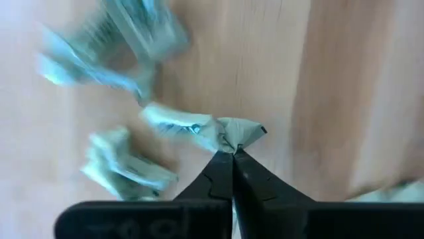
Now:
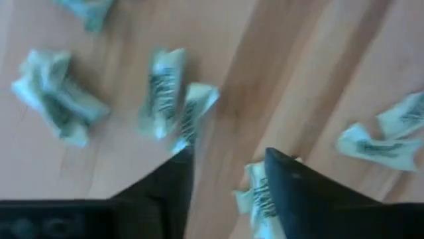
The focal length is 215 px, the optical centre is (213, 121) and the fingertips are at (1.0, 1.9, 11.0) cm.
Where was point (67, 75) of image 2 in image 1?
[129, 151]
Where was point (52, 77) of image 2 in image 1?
[116, 157]
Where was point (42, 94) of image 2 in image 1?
[111, 174]
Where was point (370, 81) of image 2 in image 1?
out of view
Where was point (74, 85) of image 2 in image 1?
[136, 158]
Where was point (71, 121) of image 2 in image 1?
[141, 196]
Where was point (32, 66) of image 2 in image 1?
[97, 151]
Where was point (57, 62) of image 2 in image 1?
[118, 141]
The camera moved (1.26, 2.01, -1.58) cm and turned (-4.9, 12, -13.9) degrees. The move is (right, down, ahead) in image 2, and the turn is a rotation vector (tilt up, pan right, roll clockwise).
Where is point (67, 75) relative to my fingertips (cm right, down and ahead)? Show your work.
In image 1: (129, 151)
Lens distortion: small
With the camera's turn undone = (129, 151) rotated by (4.9, -12, 13.9) degrees = (69, 106)
Disparity in y = 106 - 75 = 31 px
Pixels from centre = 106 - 121 = -15 px
Depth = (focal length × move down - pixels from centre × move ahead) / disparity = (215 × 2.01 - (-15) × (-1.58)) / 31 = (432.15 - 23.7) / 31 = 408.45 / 31 = 13.2 cm
Right of the camera ≈ -9.1 cm
Down from the camera ≈ -2.9 cm
Offset = (right, down, depth) - fingertips = (-9.1, -2.9, 13.2) - (1.0, 1.9, 11.0) = (-10.1, -4.8, 2.2) cm
Between the fingers? no
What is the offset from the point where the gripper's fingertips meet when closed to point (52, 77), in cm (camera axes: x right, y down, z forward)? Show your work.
In image 1: (116, 157)
Lens distortion: small
With the camera's turn undone = (116, 157) rotated by (4.9, -12, 13.9) degrees = (52, 109)
Disparity in y = 109 - 77 = 32 px
Pixels from centre = 109 - 121 = -12 px
Depth = (focal length × move down - pixels from centre × move ahead) / disparity = (215 × 2.01 - (-12) × (-1.58)) / 32 = (432.15 - 18.96) / 32 = 413.19 / 32 = 12.9 cm
Right of the camera ≈ -9.8 cm
Down from the camera ≈ -2.7 cm
Offset = (right, down, depth) - fingertips = (-9.8, -2.7, 12.9) - (1.0, 1.9, 11.0) = (-10.8, -4.6, 1.9) cm
Between the fingers? no
